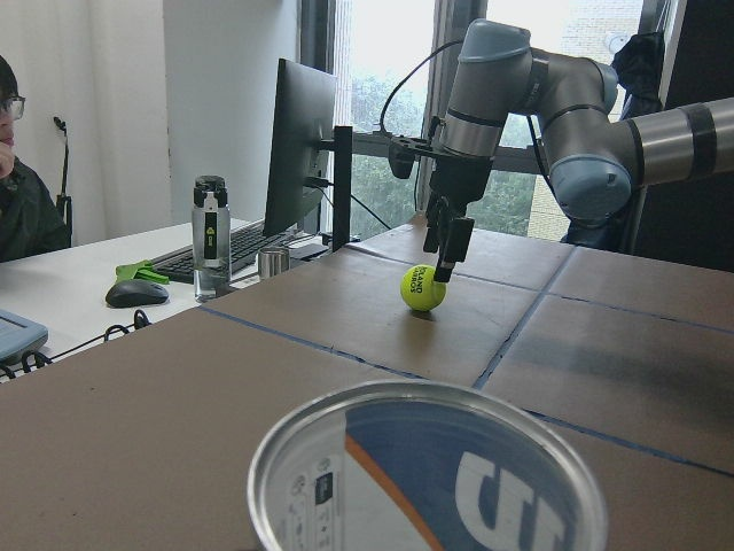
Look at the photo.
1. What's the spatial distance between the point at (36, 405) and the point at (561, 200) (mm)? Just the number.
571
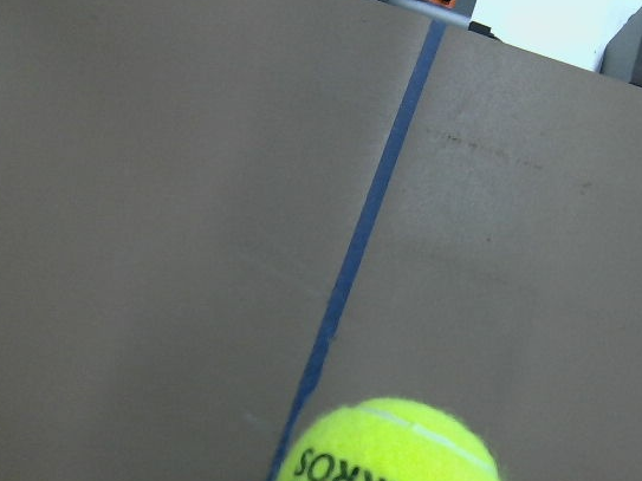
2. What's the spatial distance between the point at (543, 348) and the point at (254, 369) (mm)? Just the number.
175
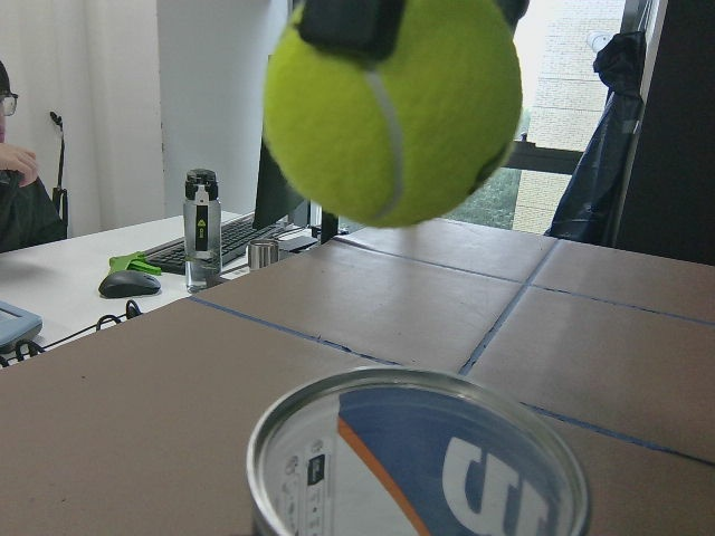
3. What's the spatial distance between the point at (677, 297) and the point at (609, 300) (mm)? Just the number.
150
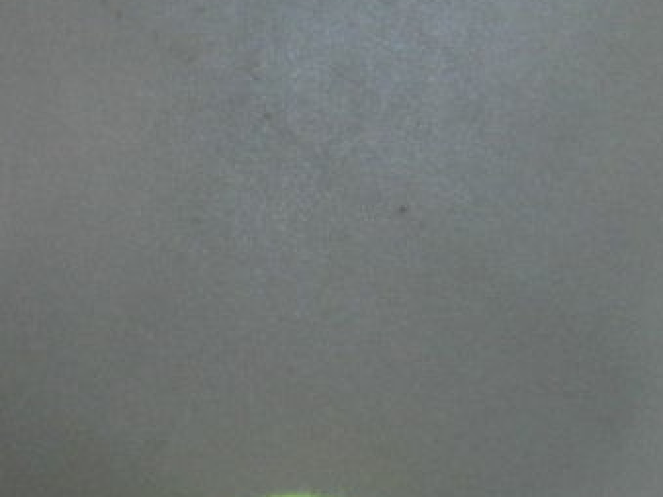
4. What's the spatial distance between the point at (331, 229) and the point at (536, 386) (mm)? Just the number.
64
